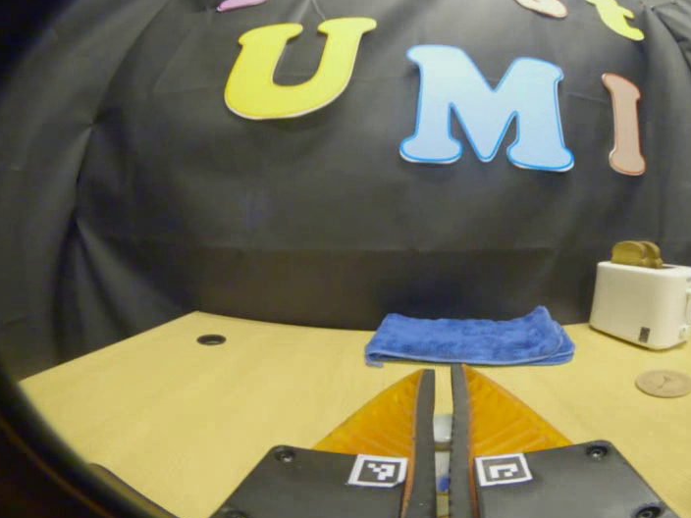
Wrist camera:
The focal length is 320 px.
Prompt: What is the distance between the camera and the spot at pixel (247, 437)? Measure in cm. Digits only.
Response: 30

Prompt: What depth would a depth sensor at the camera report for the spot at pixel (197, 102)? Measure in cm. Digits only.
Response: 64

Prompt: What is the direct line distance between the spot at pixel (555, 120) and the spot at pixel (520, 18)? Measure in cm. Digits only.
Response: 37

